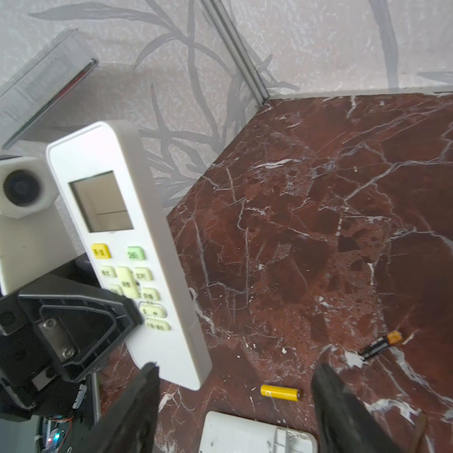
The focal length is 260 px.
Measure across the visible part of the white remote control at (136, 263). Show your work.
True size ≈ 12.8 cm
Edge pixels: (85, 127), (183, 386)
Apparent size = √((183 - 85)² + (386 - 127)²) = 277 px
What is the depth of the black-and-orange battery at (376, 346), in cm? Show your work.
True size ≈ 4.2 cm
Edge pixels: (360, 355), (401, 334)
Apparent size = √((401 - 360)² + (355 - 334)²) = 46 px
Distance from the camera = focal length · true size / apparent size = 260 · 4.2 / 46 = 23.7 cm
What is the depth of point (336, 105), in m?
0.514
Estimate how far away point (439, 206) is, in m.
0.291
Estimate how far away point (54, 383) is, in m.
0.173
